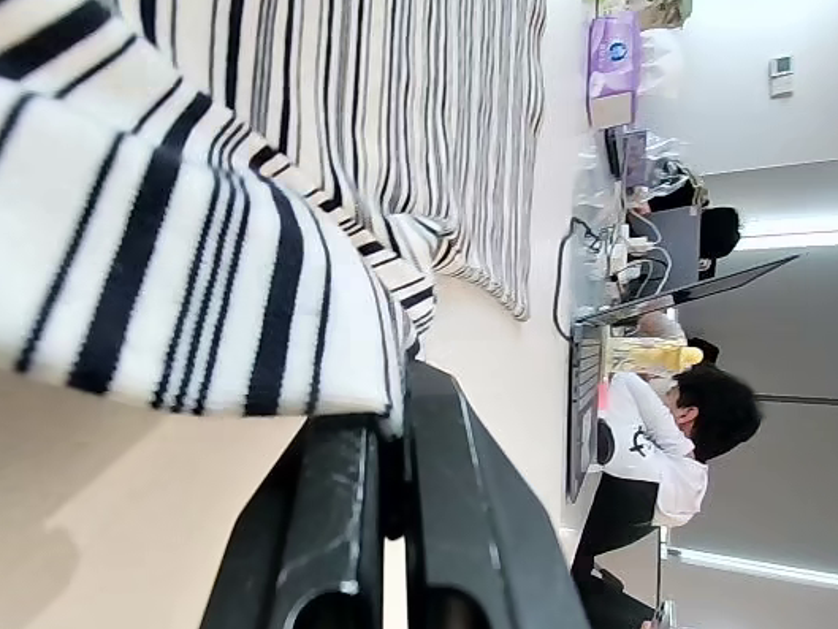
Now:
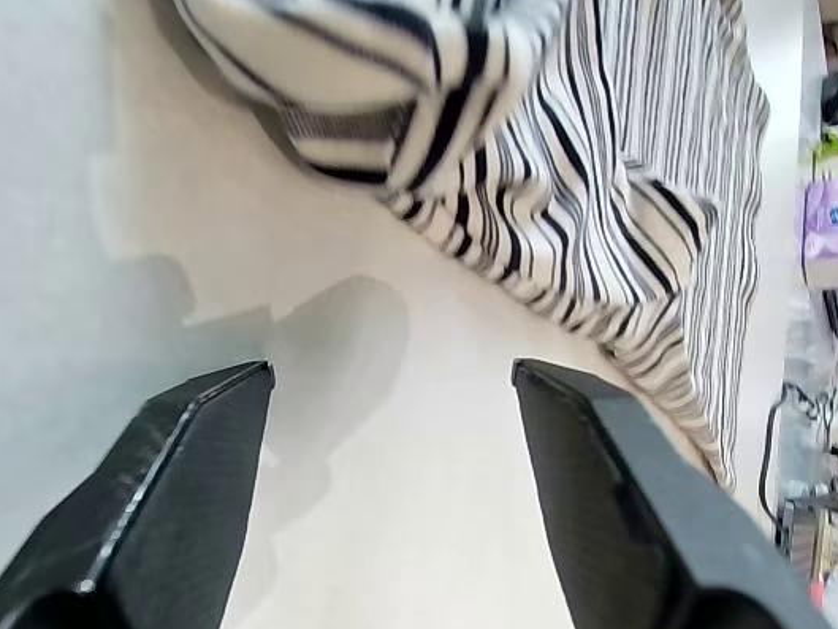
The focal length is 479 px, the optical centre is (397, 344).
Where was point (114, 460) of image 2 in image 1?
on the gripper
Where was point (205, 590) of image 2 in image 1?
on the gripper
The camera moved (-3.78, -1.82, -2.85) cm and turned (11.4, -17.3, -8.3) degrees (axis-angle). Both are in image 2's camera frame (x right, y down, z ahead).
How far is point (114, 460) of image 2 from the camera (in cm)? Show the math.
Same point in image 1: it moves with the camera, so can't triangulate
Depth by eye ~ 6.2 cm
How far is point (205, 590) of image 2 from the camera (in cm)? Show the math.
Same point in image 1: it moves with the camera, so can't triangulate
Depth by eye ~ 7.1 cm
